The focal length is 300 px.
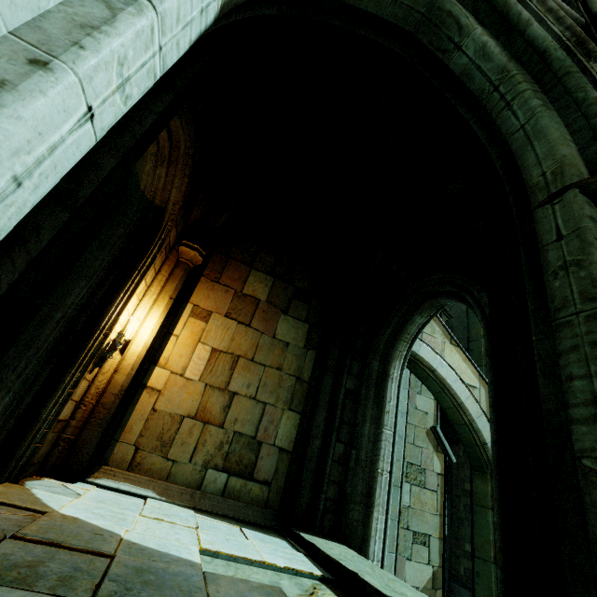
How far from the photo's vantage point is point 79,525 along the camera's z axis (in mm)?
2924

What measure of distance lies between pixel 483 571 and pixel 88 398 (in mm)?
8608

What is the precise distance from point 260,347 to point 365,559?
4134 millimetres

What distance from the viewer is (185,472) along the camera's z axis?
5.48 metres

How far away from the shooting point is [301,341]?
732cm

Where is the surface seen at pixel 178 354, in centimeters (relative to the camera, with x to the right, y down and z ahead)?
(-250, 116, 623)

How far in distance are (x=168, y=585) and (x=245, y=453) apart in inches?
149

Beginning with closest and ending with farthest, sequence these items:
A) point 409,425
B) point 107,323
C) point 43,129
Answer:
point 43,129, point 107,323, point 409,425

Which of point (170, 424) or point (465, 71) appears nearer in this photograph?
point (465, 71)

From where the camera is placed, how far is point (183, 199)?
5570 millimetres

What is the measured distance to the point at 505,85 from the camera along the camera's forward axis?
95.7 inches

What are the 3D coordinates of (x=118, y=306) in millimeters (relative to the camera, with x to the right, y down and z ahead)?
(-2924, 128, 4836)

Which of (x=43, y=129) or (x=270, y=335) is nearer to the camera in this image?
(x=43, y=129)

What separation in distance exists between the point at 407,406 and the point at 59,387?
438 inches

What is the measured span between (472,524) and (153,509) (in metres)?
7.11

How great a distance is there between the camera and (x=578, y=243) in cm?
175

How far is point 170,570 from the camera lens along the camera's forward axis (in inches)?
99.9

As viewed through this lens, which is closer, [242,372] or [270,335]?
[242,372]

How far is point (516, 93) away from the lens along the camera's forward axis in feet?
7.82

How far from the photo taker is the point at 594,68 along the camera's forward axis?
2262 mm

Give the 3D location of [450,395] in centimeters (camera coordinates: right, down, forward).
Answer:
(382, 246, 752)

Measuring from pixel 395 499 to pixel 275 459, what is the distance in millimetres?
6503

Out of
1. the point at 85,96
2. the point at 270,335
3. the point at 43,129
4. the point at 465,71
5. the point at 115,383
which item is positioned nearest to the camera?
the point at 43,129
